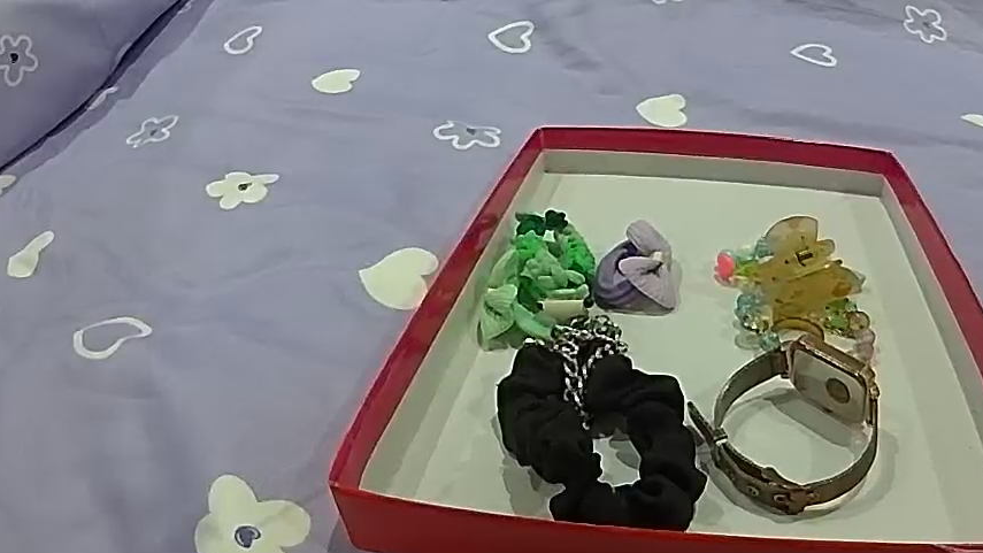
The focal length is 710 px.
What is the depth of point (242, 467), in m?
0.228
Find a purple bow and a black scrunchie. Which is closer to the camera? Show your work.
Purple bow: pixel (636, 270), depth ≈ 29.0 cm
Black scrunchie: pixel (539, 425), depth ≈ 21.2 cm
Compare the depths: 21.2 < 29.0
Closer to the camera: black scrunchie
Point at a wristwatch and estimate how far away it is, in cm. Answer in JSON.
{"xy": [827, 374], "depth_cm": 22.4}
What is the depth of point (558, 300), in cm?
27.1
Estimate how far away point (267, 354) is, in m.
0.274
